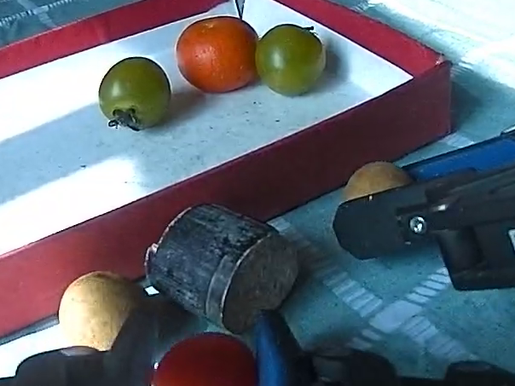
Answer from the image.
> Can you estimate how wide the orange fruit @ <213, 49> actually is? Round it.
4 cm.
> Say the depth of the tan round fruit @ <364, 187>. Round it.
20 cm.
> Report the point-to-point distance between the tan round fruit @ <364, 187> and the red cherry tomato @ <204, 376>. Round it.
9 cm.
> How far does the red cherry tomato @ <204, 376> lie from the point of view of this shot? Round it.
14 cm.
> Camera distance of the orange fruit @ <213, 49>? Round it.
32 cm.
